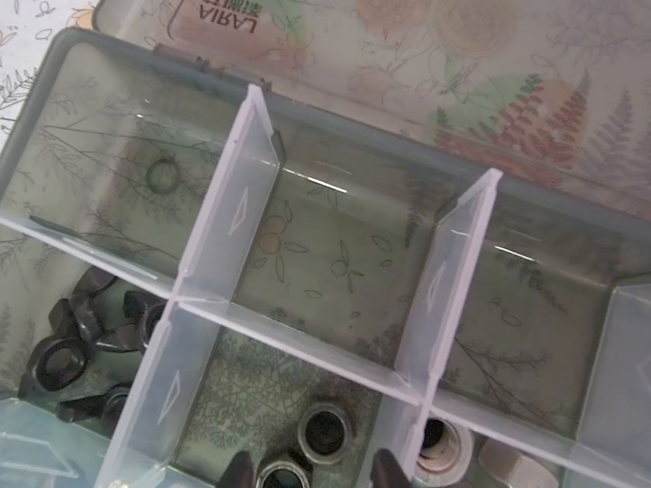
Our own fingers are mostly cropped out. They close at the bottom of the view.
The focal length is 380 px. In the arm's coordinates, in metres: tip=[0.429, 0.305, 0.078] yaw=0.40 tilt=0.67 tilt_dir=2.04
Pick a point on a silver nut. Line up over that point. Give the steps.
Silver nut: pixel (509, 466)
Where the gripper would land: (316, 431)
Offset right in the picture: about 0.064 m
Offset up in the picture: about -0.008 m
Picture right, in the arm's axes = (cos(yaw), sin(yaw)) = (cos(0.40), sin(0.40)) = (0.921, 0.389)
Picture up, in the arm's axes = (-sin(yaw), cos(yaw)) = (-0.389, 0.921)
Move = offset right * picture right + offset up * picture up = 0.064 * (0.921, 0.389) + (-0.008) * (-0.389, 0.921) = (0.062, 0.018) m
Goal = tip + move = (0.429, 0.305) + (0.062, 0.018) = (0.491, 0.323) m
Length of the move = sqrt(0.062^2 + 0.018^2) = 0.065 m
Lined up before moving (within 0.02 m)? 0.065 >= 0.02, so no
